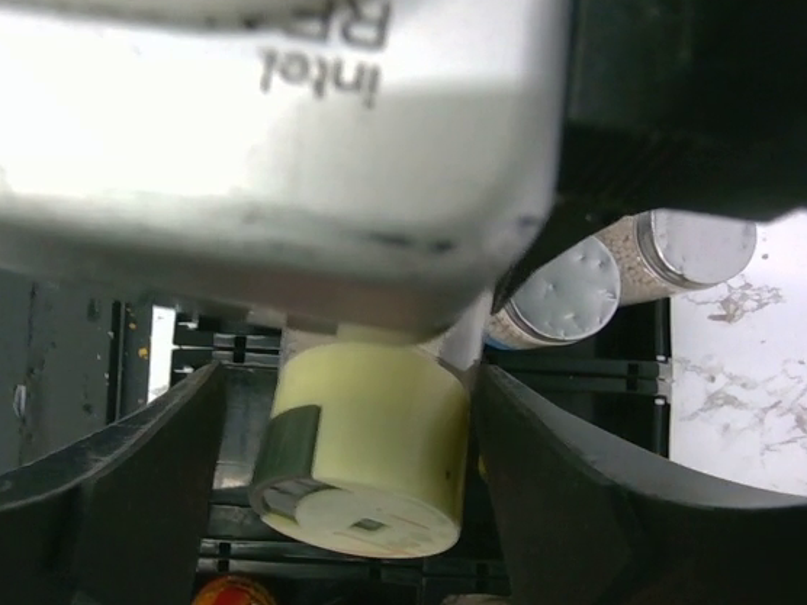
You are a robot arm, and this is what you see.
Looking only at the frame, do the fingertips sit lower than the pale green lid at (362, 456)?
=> no
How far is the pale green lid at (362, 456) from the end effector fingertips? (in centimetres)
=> 3.7
